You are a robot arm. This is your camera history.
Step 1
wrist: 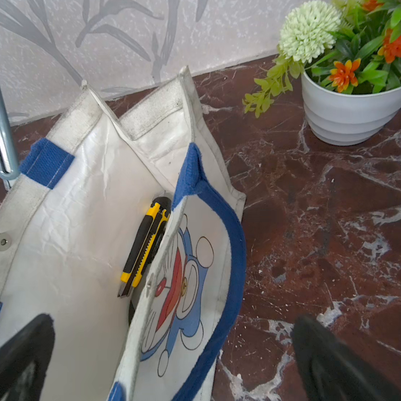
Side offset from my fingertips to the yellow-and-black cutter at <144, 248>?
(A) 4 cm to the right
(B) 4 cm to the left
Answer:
B
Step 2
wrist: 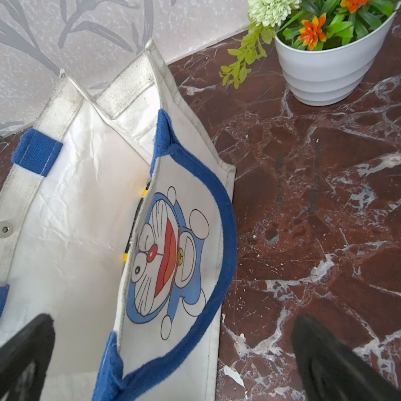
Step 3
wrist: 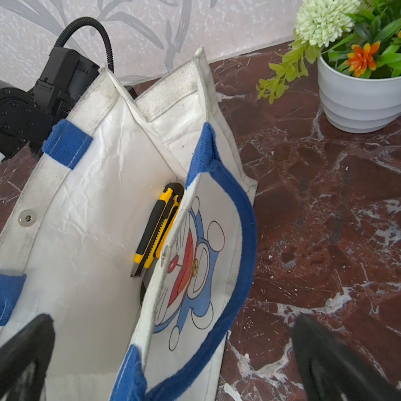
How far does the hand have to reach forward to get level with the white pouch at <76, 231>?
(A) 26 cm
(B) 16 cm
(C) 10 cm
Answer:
B
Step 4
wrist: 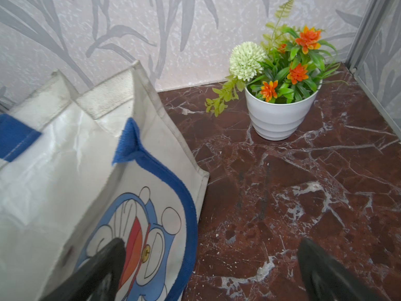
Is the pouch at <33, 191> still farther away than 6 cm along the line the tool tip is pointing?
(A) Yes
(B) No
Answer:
A
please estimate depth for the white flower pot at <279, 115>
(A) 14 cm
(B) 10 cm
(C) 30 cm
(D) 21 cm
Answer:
C
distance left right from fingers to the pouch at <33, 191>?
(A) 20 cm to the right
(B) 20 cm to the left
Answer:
B
